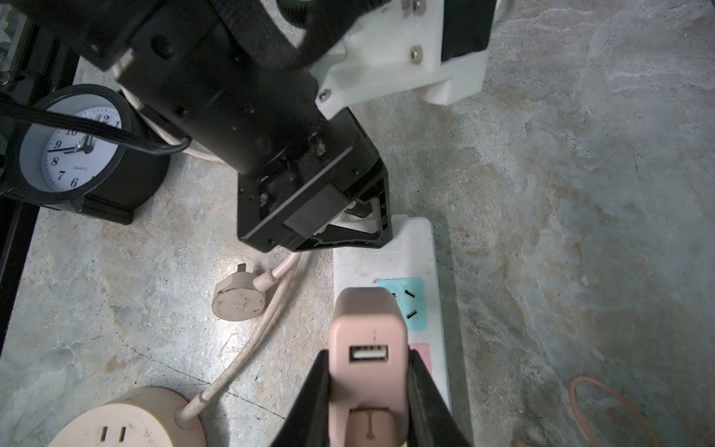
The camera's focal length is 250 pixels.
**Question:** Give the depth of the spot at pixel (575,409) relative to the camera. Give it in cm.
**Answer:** 19.1 cm.

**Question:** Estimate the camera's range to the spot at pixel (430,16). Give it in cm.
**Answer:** 9.9 cm.

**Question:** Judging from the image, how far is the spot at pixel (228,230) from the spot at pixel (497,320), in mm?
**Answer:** 244 mm.

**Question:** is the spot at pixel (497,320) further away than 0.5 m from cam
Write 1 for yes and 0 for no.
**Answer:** 0

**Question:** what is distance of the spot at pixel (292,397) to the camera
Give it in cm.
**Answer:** 19.6 cm.

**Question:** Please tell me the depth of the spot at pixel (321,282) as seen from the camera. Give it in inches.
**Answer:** 8.5 in.

